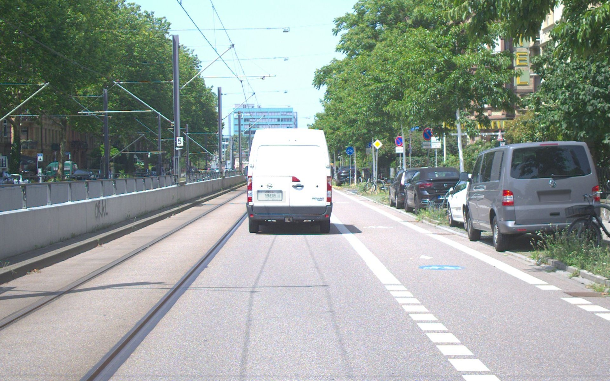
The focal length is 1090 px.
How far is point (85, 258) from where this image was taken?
776 inches

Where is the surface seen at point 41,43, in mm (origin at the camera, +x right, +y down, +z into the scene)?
(-15781, -8578, 65592)

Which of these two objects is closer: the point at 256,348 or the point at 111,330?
the point at 256,348

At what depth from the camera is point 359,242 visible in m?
23.6

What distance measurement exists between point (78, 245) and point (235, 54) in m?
25.8

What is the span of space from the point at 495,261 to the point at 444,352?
944cm

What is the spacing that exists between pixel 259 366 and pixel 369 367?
0.88 m

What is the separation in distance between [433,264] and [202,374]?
1020 cm

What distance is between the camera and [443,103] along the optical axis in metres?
31.9

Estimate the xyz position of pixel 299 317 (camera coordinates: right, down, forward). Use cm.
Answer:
(-4, 140, 1167)

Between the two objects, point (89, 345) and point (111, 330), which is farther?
point (111, 330)

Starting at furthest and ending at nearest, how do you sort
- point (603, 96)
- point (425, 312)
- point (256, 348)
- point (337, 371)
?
point (603, 96), point (425, 312), point (256, 348), point (337, 371)

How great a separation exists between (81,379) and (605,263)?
969 centimetres

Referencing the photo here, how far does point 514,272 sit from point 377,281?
2.52 meters

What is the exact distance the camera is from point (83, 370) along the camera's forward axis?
27.7 ft

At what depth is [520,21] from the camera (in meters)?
15.1

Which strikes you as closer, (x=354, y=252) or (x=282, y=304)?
(x=282, y=304)

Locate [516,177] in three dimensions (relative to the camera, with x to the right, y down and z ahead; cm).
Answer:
(384, -16, 1958)

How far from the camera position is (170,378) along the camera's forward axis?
8234 millimetres

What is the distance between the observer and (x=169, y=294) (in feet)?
44.8

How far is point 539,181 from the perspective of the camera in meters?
19.5

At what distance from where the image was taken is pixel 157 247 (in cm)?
2225

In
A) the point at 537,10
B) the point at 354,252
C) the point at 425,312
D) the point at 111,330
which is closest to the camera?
the point at 111,330
